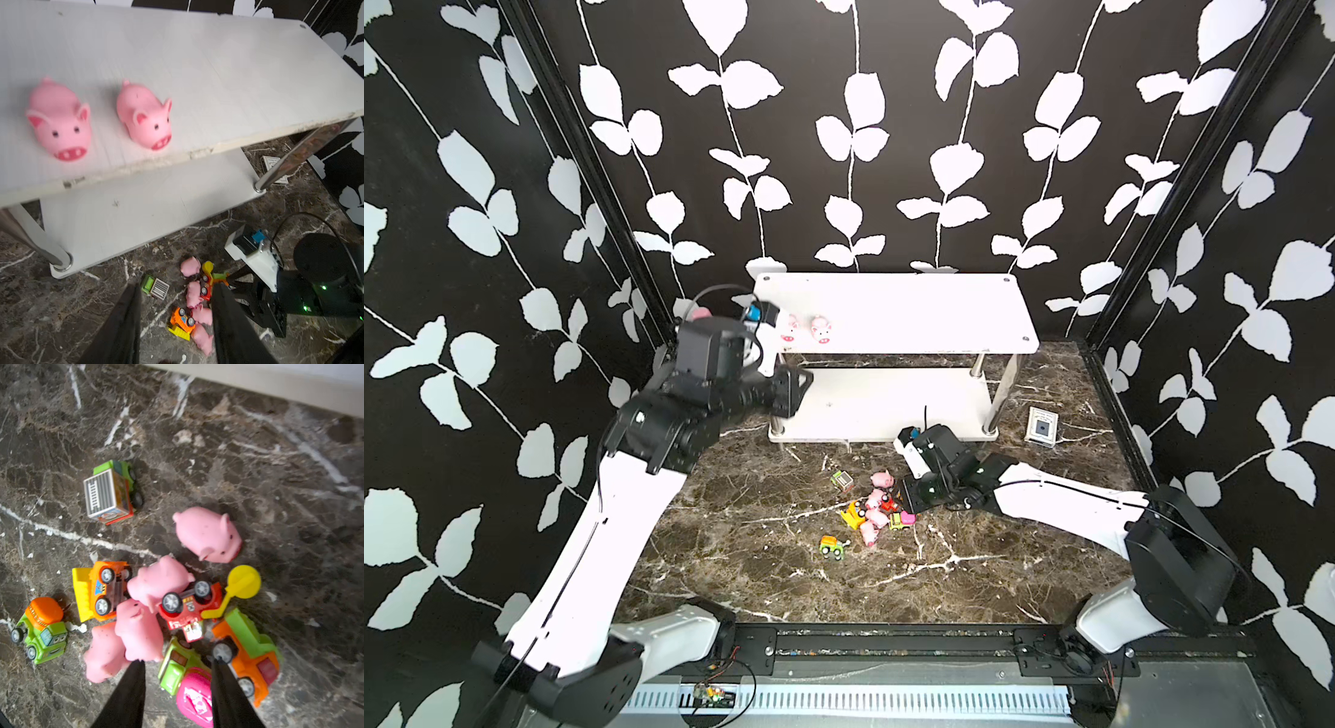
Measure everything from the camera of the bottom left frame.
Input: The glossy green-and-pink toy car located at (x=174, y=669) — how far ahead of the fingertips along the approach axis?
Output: Approximately 3 centimeters
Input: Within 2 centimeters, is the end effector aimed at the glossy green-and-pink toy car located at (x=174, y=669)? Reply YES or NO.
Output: NO
